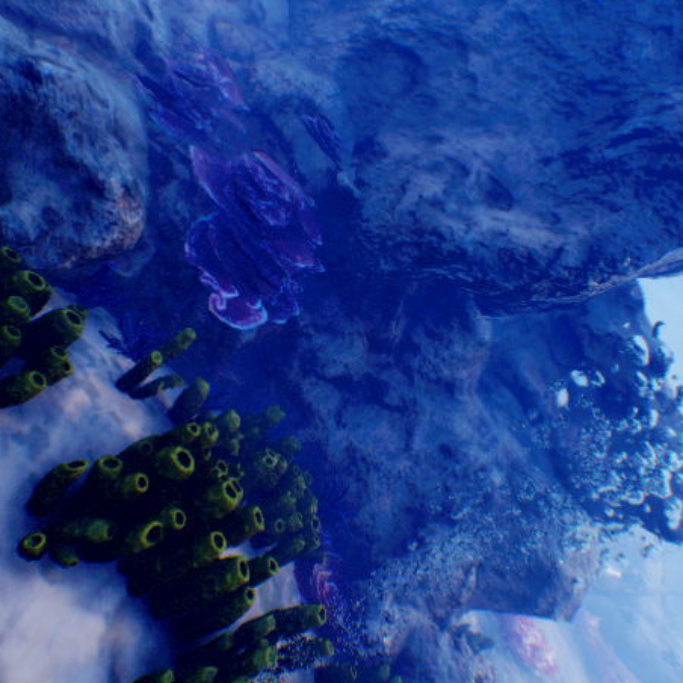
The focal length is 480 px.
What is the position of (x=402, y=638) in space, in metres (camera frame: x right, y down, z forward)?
(0.63, 3.04, 5.35)

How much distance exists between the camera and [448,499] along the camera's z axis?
6367 mm

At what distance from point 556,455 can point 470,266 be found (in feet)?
10.7

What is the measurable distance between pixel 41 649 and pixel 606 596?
20.1 metres

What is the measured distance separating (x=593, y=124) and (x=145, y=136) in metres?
5.46

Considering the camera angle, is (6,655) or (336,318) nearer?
(6,655)

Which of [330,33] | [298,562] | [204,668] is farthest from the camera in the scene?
[330,33]

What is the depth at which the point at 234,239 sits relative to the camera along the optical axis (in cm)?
526

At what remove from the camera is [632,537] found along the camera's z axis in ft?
61.8

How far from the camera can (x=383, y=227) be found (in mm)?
5703

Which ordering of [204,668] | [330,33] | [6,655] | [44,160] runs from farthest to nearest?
1. [330,33]
2. [44,160]
3. [204,668]
4. [6,655]

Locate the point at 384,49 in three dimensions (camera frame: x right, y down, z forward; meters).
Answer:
(0.62, -4.21, 6.56)

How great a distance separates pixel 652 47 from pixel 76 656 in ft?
26.1

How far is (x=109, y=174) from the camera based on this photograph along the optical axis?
4044 mm

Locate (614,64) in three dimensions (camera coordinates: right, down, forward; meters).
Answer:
(3.45, -3.51, 5.80)

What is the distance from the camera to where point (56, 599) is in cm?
277

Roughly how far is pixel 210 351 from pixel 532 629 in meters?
8.40

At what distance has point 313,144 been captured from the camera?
6.80 m

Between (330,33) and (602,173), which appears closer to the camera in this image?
(602,173)

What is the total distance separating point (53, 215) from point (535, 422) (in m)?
6.72

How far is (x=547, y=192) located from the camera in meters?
5.82

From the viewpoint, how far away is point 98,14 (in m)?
5.17

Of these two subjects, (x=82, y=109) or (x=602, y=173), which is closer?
(x=82, y=109)
